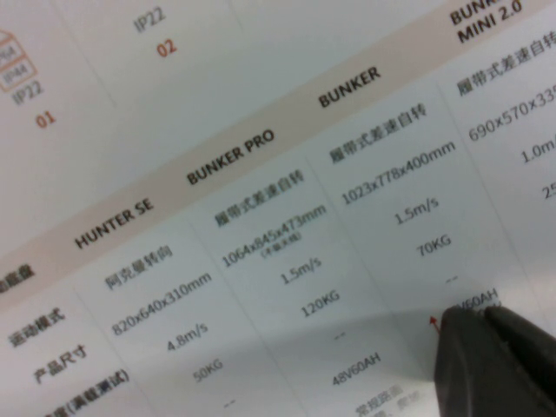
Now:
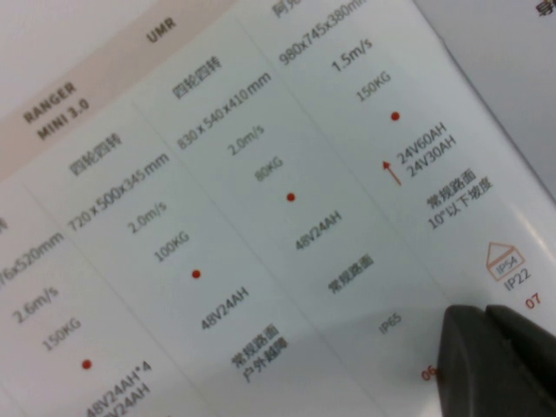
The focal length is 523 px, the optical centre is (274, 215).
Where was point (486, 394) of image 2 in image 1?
on the gripper
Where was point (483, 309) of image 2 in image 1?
on the gripper
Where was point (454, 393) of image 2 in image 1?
on the gripper
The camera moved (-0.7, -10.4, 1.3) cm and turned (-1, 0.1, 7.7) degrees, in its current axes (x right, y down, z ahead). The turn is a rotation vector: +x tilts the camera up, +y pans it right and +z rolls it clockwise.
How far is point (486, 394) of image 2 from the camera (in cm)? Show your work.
Same point in image 1: it moves with the camera, so can't triangulate
Estimated depth ≈ 7.8 cm
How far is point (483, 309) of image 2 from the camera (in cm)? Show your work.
Same point in image 1: it moves with the camera, so can't triangulate
Estimated depth ≈ 11.8 cm
